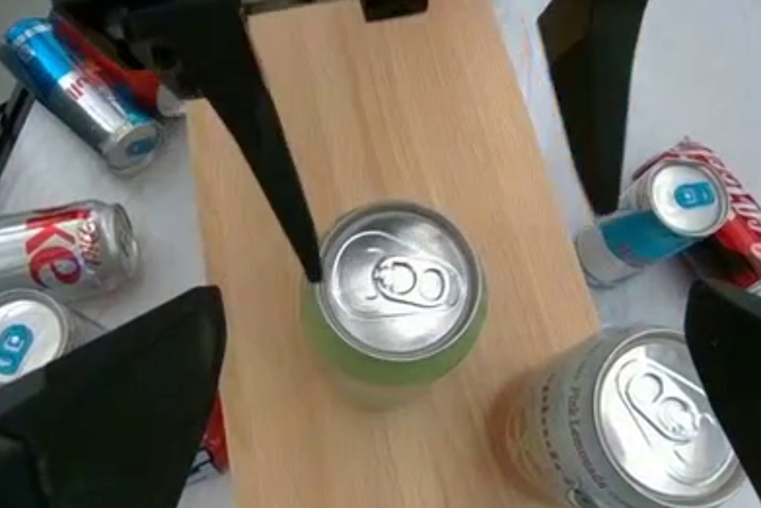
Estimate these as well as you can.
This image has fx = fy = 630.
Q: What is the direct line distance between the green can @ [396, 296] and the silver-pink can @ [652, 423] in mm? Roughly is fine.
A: Around 89mm.
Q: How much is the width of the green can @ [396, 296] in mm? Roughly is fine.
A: That'd be about 62mm.
